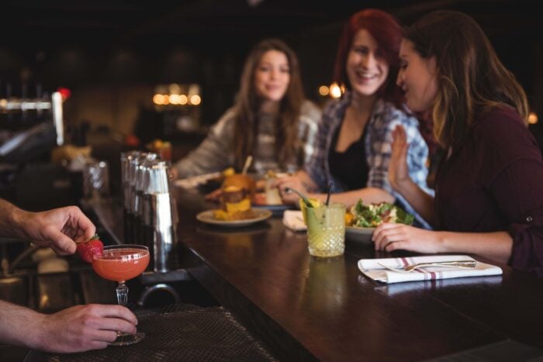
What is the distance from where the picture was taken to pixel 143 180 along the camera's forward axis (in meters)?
2.41

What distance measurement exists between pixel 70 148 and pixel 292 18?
5440 millimetres

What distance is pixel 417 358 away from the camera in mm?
1244

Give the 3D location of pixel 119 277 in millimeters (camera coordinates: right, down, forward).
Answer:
(-406, 258, 1774)

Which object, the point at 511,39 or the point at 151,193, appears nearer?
the point at 151,193

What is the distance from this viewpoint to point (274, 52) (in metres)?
4.42

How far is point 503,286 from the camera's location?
1.71 metres

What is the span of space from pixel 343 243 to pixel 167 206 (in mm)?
637

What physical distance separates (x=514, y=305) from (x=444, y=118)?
0.93 meters

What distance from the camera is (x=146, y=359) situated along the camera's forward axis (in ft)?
4.65

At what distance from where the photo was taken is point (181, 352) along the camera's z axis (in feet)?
4.74

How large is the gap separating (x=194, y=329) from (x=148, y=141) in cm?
1045

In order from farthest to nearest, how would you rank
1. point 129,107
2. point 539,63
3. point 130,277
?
point 129,107 → point 539,63 → point 130,277

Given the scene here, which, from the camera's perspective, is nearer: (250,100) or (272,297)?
(272,297)

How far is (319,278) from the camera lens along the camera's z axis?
183 cm

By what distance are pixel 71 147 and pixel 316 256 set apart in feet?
14.3

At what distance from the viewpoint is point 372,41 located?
3.15m

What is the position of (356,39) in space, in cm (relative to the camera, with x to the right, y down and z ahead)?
(41, -69, 322)

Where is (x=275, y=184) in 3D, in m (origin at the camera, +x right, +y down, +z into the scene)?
(0.02, 0.01, 3.01)

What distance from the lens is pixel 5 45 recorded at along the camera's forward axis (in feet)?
43.1

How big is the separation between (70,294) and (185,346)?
1084mm

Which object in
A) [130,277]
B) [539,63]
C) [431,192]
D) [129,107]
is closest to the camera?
[130,277]

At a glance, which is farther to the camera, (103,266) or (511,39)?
(511,39)
